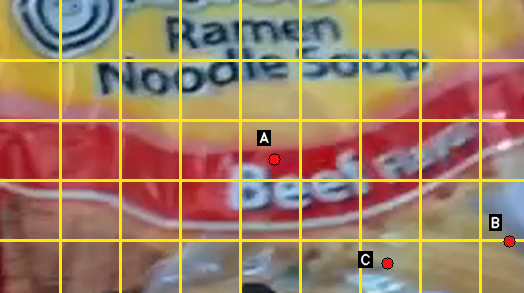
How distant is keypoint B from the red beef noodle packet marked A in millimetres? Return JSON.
{"result_mm": 42}
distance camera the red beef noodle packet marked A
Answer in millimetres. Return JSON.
{"result_mm": 117}
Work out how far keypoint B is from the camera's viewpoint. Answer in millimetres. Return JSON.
{"result_mm": 123}
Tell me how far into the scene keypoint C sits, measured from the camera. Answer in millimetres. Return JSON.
{"result_mm": 116}
